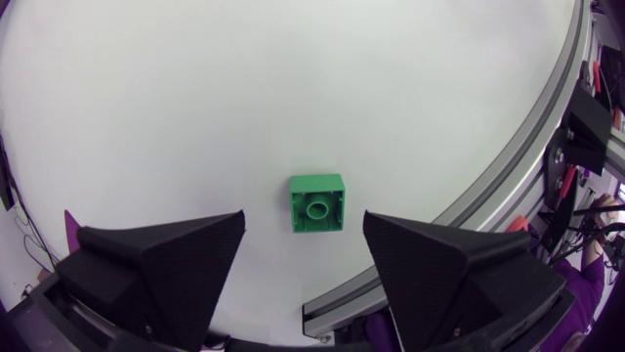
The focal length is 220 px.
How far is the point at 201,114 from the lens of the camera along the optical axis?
0.128 m

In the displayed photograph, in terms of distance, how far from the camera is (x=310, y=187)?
12.8 cm

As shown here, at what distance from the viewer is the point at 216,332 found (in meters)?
0.262

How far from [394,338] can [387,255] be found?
0.396 feet

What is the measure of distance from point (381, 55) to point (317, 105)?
49 millimetres

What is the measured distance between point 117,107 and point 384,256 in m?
0.203

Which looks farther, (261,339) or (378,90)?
(261,339)

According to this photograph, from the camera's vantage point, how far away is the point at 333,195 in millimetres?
132

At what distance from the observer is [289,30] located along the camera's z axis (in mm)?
110

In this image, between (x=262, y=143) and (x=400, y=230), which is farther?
(x=262, y=143)

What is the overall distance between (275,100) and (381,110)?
0.211ft

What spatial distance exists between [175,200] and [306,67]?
0.139 m

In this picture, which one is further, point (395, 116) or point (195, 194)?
point (195, 194)

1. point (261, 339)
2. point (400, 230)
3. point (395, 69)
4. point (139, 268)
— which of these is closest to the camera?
point (139, 268)

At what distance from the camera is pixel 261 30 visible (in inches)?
4.31

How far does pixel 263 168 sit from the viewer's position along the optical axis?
14.3 centimetres

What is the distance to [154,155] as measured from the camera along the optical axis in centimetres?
13.9

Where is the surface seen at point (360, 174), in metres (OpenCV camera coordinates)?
(0.039, 0.010, 0.146)

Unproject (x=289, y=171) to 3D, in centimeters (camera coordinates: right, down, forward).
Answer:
(-0.9, 0.8, 14.4)

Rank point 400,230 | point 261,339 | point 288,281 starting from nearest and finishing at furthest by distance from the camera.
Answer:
point 400,230
point 288,281
point 261,339

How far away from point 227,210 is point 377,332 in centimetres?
16.4

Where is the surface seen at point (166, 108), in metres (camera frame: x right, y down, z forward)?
(-0.092, -0.034, 0.126)

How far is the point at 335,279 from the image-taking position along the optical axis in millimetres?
190
